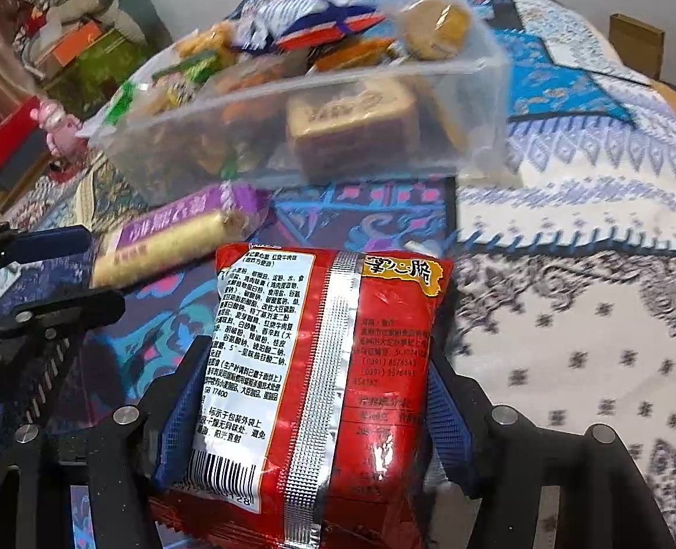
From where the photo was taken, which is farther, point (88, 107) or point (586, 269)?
point (88, 107)

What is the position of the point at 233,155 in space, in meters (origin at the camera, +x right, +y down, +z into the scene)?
(-0.059, -0.068, 0.195)

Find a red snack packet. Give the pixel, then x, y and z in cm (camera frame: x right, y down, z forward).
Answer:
(323, 395), at (-0.4, 3.2, 9.3)

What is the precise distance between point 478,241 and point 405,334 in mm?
78

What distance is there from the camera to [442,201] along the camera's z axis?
0.182m

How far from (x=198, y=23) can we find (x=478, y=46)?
168.3cm

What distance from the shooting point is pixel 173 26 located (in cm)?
129.1

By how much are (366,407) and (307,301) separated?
0.118 feet

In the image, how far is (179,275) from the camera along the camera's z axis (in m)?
0.188

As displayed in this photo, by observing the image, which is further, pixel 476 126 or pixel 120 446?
pixel 476 126

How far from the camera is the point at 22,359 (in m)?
0.092

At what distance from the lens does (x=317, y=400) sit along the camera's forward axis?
9.3 cm

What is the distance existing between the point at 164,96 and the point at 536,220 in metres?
0.230

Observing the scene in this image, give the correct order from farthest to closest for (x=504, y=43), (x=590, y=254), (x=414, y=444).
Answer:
(x=504, y=43)
(x=590, y=254)
(x=414, y=444)

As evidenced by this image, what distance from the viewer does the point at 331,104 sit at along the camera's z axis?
0.161 metres

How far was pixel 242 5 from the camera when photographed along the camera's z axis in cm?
43.5

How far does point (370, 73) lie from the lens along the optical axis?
0.142 meters

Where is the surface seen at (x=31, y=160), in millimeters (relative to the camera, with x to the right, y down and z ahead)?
(-969, -352, 804)

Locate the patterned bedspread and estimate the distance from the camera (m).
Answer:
(617, 324), 0.110 m
